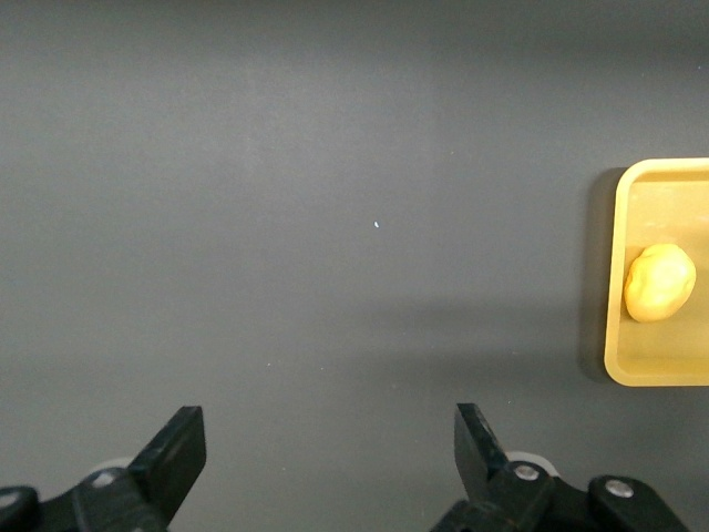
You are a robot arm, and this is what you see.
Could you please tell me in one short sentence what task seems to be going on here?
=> A robot gripper seems to be picking up an item from a container or placing one in it.
Does the gap between the lens and the potato @ [659, 283] exceed 1000 millimetres? Write 1 for yes and 0 for no.
=> 0
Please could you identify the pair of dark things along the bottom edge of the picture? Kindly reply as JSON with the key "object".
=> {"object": "black gripper fingers"}
Compute the depth of the tray @ [665, 368] in camera coordinates. Use mm. Just the number.
=> 519
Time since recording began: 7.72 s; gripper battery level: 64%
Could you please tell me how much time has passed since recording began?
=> 7.72 s have passed since recording began.
depth from camera for the surface at [73, 30]
Use mm. Just the number.
=> 487
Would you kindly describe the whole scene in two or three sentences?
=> The view looks down on a plain grey surface with a few tiny light specks on it. At the right edge, a yellow tray holds a lumpy, rounded yellow object that looks like a potato. Two black gripper fingers reach in from the bottom of the picture.
